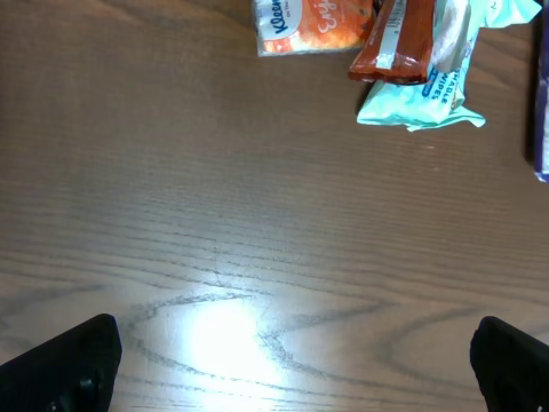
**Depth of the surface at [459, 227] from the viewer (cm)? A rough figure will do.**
~29 cm

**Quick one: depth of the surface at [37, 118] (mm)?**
~249 mm

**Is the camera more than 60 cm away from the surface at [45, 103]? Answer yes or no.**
no

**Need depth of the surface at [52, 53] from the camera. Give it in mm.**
~242 mm

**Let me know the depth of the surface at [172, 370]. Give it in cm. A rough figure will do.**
~29 cm

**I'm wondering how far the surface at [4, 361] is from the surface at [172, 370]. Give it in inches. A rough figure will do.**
~5 in

